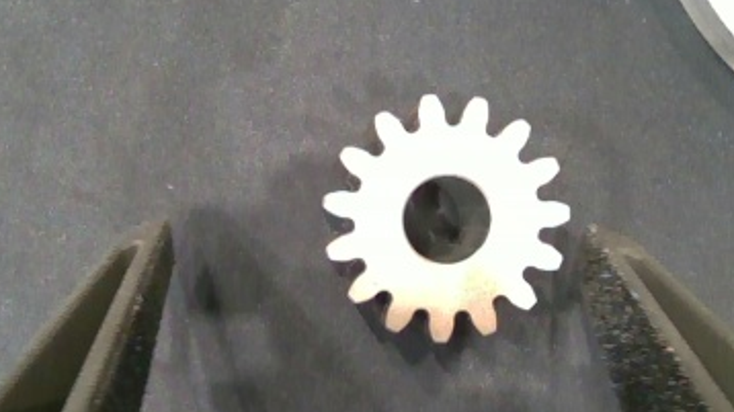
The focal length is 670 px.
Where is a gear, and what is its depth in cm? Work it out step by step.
Location: (435, 152)
Opposite edges: (326, 209), (544, 227)
Apparent size = sqrt((544 - 326)^2 + (227 - 209)^2) = 219 px
Real size: about 3.8 cm
Distance from the camera = focal length * real size / apparent size = 670 * 3.8 / 219 = 11.6 cm
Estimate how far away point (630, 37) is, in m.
0.14
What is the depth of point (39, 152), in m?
0.14
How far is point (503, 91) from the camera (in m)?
0.14
